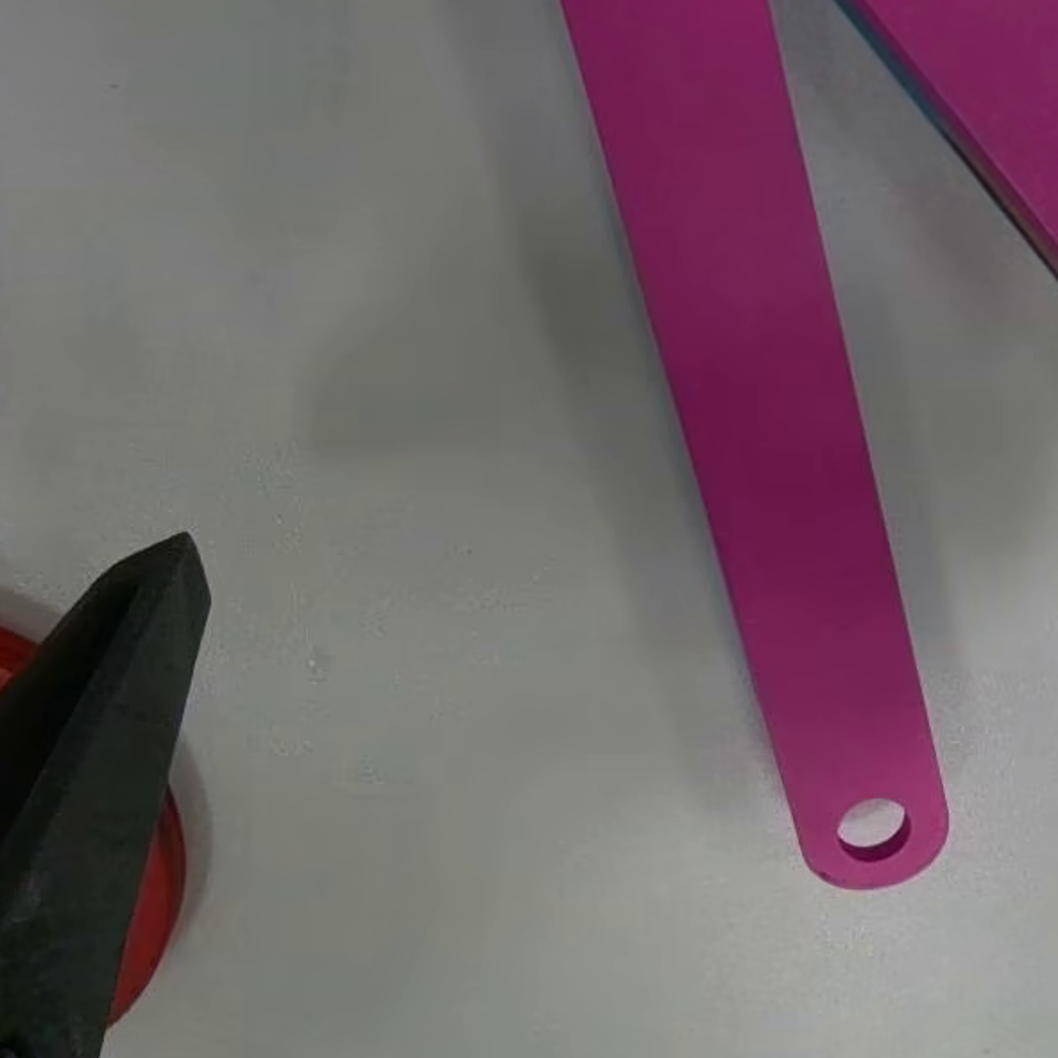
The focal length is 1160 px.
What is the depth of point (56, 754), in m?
0.090
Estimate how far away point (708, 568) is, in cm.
15.1
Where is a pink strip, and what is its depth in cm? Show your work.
Pixel: (679, 42)
Opposite edges: (688, 443), (854, 398)
Apparent size = √((854 - 688)² + (443 - 398)²) = 172 px
Physical size ≈ 1.9 cm
Depth = focal length · physical size / apparent size = 1160 · 1.9 / 172 = 12.8 cm
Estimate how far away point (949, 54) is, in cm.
12.0
